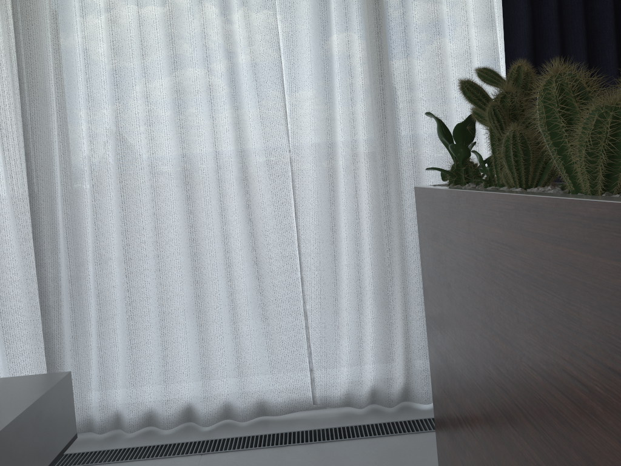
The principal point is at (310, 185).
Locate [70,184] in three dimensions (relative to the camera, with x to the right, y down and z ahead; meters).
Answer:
(-0.99, 0.00, 2.22)

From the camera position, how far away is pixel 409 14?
2.30 meters

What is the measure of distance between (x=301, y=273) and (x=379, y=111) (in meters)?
0.76

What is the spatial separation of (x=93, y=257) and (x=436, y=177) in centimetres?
149

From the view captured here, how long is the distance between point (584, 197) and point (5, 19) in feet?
7.84

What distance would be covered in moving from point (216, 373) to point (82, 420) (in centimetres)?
60

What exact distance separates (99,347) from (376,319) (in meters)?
1.18

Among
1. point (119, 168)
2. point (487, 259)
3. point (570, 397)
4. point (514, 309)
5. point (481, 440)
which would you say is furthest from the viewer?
point (119, 168)

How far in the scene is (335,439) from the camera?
2.06 metres

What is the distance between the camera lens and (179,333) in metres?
2.30

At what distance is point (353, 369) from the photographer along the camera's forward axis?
2290 millimetres

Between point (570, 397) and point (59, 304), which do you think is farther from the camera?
point (59, 304)

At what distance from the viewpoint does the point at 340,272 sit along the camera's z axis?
227cm

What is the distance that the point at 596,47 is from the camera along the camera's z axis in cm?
225

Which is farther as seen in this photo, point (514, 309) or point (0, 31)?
point (0, 31)

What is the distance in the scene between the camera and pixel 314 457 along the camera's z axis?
1.95 metres

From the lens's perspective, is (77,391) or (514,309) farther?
(77,391)

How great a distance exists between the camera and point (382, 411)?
7.45 feet

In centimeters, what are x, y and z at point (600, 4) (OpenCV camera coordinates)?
(120, -75, 222)

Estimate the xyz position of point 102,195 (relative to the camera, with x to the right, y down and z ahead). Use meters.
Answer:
(-0.88, 0.04, 2.27)

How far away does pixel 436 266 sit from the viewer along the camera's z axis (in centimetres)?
136

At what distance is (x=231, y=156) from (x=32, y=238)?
917 mm

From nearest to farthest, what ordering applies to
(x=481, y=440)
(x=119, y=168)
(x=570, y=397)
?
1. (x=570, y=397)
2. (x=481, y=440)
3. (x=119, y=168)
